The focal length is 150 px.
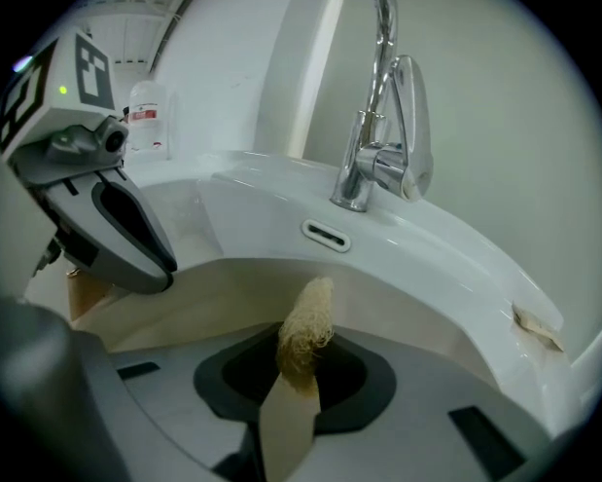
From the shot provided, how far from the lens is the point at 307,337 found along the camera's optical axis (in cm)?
7.5

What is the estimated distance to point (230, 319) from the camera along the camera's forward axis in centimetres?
12.9

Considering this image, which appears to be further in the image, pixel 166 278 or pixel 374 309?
pixel 374 309

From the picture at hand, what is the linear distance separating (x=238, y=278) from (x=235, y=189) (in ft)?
0.452

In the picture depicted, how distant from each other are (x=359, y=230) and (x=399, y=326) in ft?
0.317

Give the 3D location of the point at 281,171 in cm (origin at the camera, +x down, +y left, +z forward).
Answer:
(-12.8, 3.6, 25.7)

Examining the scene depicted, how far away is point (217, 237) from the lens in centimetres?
23.4

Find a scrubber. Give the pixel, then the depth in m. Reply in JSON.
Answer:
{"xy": [306, 321], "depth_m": 0.084}

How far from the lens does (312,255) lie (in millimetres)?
158

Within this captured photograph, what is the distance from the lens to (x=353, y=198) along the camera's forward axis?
6.37 inches

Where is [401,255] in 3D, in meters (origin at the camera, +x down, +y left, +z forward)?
(0.012, -0.088, 0.114)

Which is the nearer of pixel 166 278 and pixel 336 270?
pixel 166 278

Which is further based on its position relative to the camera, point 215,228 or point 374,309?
point 215,228

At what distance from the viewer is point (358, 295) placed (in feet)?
0.428

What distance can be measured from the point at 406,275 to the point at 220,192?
26.9cm

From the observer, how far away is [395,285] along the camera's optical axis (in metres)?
0.118

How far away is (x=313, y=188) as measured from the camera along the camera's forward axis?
0.216 metres

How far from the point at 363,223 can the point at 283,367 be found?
0.140 meters
